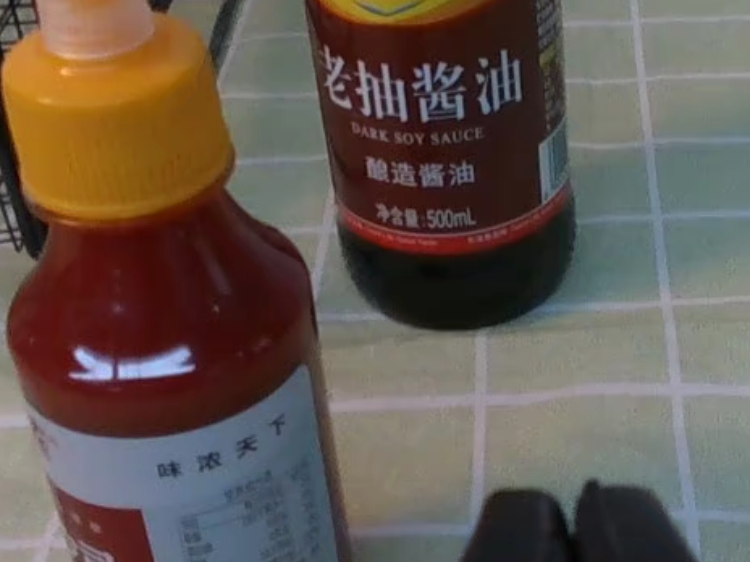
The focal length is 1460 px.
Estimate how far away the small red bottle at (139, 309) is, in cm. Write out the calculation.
Physical size ≈ 5.0 cm
Edge pixels: (7, 330), (311, 282)
Size in pixels = √((311 - 7)² + (330 - 282)²) = 308 px
Depth = focal length × physical size / size in pixels = 1460 × 5.0 / 308 = 23.7 cm
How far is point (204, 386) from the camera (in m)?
0.24
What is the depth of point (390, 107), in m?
0.35
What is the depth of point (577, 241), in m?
0.42
